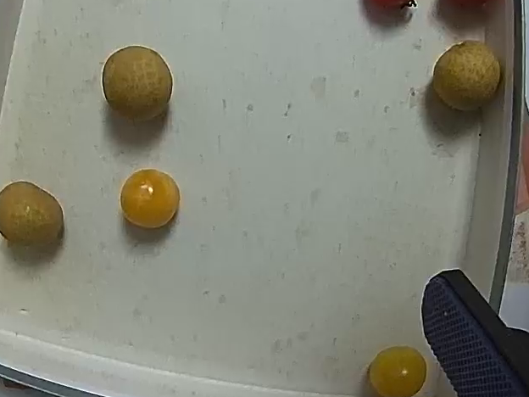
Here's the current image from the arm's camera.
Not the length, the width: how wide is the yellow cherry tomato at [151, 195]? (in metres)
Roughly 0.022 metres

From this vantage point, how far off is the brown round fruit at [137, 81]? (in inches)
Roughly 7.3 inches

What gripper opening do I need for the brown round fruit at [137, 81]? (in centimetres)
Roughly 2.5 centimetres

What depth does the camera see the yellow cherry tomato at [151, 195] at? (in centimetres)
Roughly 18.8 centimetres

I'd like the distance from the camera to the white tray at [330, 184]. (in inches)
Roughly 7.7 inches

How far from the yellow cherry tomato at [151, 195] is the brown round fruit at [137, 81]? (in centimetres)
Roughly 4.2 centimetres

